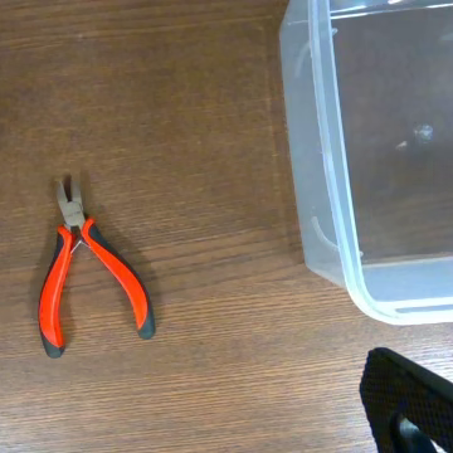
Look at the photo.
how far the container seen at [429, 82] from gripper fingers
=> Distance is 267 mm.
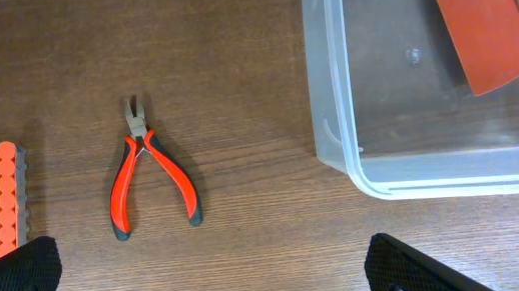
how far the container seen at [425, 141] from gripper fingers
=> Distance is 237 mm.
